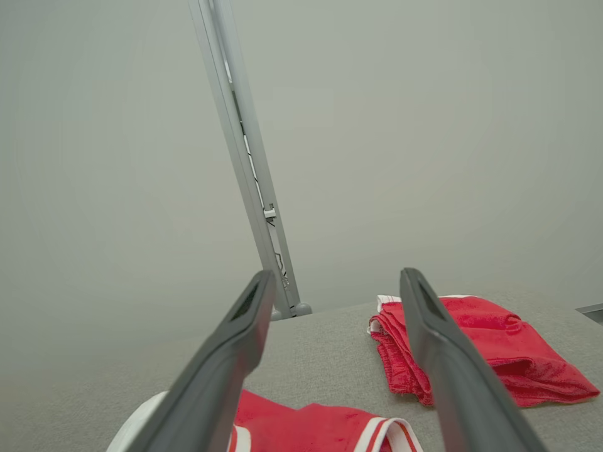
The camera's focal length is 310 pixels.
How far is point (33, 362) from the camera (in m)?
0.744
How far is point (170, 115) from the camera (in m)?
0.625
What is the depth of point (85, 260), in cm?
68.9
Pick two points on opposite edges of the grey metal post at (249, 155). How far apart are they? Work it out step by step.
Real size ≈ 7.0 cm
Edges: (231, 160), (263, 152)
Size in pixels = √((263 - 231)² + (160 - 152)²) = 33 px
